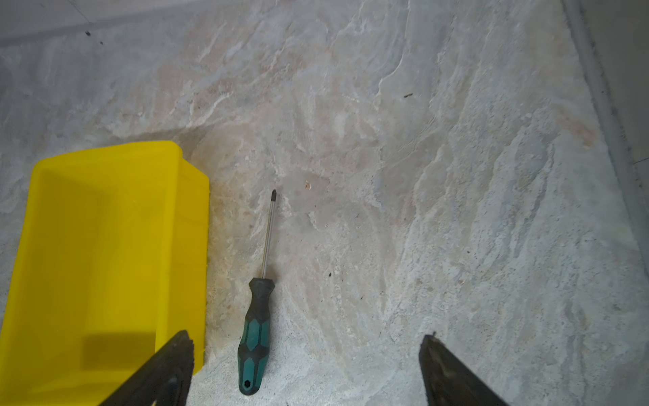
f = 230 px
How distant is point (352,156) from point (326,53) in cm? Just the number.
15.3

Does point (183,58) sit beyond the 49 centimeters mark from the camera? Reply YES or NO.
NO

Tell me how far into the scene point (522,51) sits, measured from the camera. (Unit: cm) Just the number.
28.5

